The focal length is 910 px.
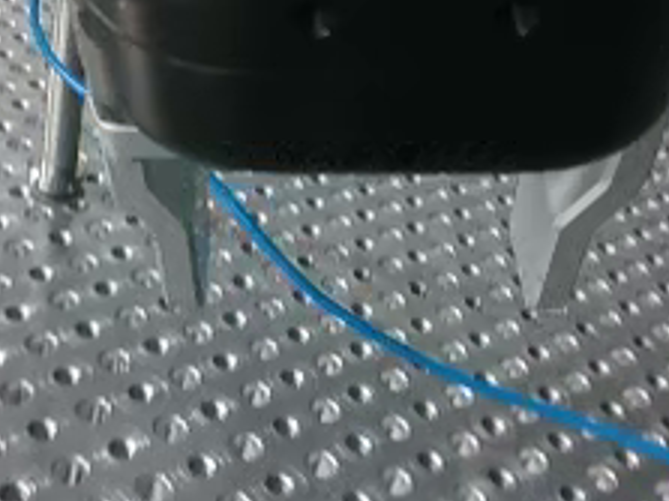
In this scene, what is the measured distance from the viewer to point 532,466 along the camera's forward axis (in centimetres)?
26.1

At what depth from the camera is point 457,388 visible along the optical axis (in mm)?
277

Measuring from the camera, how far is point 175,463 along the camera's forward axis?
0.225 m

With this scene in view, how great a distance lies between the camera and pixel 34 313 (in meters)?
0.257

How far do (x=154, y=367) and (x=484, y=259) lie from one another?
144 mm

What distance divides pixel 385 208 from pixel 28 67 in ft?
0.533

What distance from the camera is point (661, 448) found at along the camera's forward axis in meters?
0.277

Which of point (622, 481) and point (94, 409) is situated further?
point (622, 481)

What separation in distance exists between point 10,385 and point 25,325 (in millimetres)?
23

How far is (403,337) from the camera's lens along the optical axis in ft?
0.954

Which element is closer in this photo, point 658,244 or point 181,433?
point 181,433

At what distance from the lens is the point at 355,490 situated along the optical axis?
0.233 meters

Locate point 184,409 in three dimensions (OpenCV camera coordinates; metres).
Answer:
(-0.040, 0.042, 0.240)

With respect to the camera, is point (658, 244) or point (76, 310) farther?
point (658, 244)

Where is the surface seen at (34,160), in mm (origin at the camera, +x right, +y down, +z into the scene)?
(-107, -32, 322)

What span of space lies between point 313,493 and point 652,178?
0.286 metres

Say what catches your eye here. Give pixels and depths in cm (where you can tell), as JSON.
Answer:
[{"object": "upright post", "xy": [58, 136], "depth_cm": 29.7}, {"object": "blue cable", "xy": [433, 367]}]

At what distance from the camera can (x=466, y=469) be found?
0.817 ft
